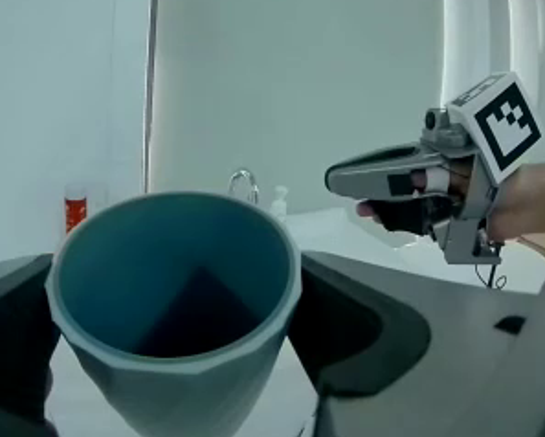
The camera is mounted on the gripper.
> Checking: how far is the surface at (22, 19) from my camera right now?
about 38.4 cm
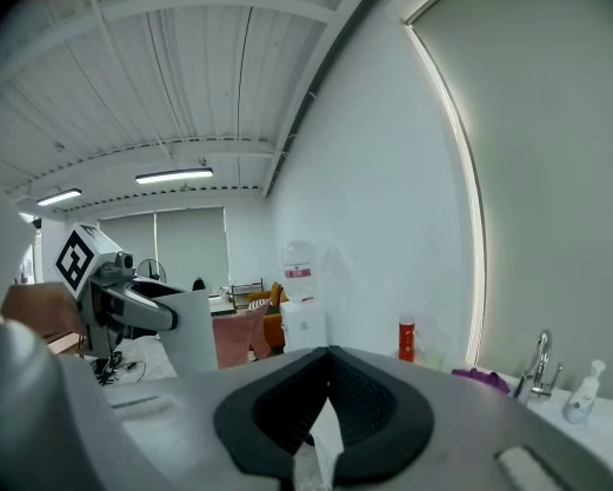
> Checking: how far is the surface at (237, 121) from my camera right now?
about 200.5 cm
